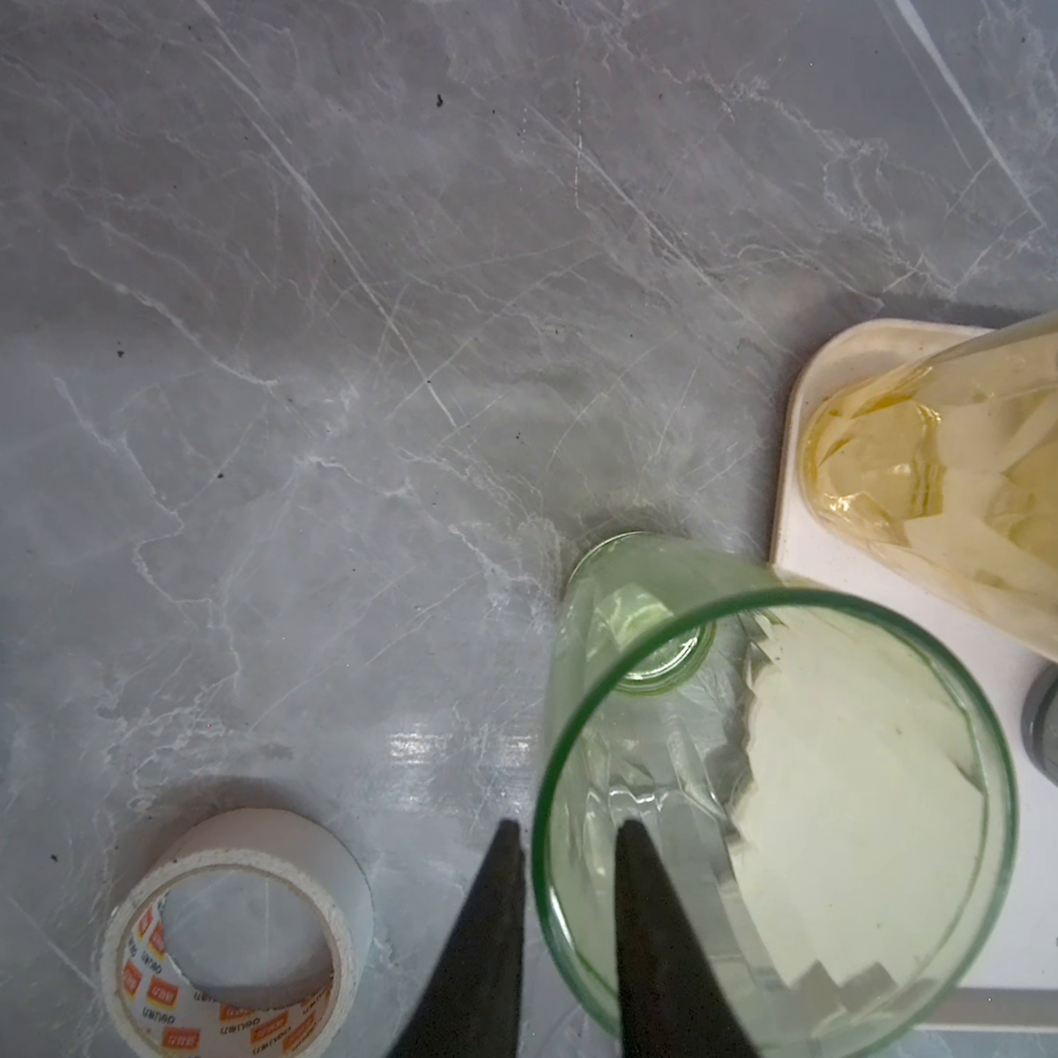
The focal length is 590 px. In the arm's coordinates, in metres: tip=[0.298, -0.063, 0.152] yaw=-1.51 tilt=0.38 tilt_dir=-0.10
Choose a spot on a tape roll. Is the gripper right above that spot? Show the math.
Tape roll: pixel (151, 990)
Going straight down, the gripper lands at: (565, 844)
Error right in the picture ≈ -0.152 m
Error up in the picture ≈ -0.130 m
Picture right, in the arm's axes = (cos(yaw), sin(yaw)) = (cos(-1.51), sin(-1.51)) = (0.061, -0.998)
Picture up, in the arm's axes = (-sin(yaw), cos(yaw)) = (0.998, 0.061)
Move = error right · picture right + error up · picture up = -0.152 · (0.061, -0.998) + (-0.130) · (0.998, 0.061) = (-0.139, 0.144) m
Target = tip + move = (0.298, -0.063) + (-0.139, 0.144) = (0.159, 0.081) m
Distance to move = √((-0.139)² + 0.144²) = 0.200 m
Lined up (within 0.02 m)? 0.200 ≥ 0.02, so no
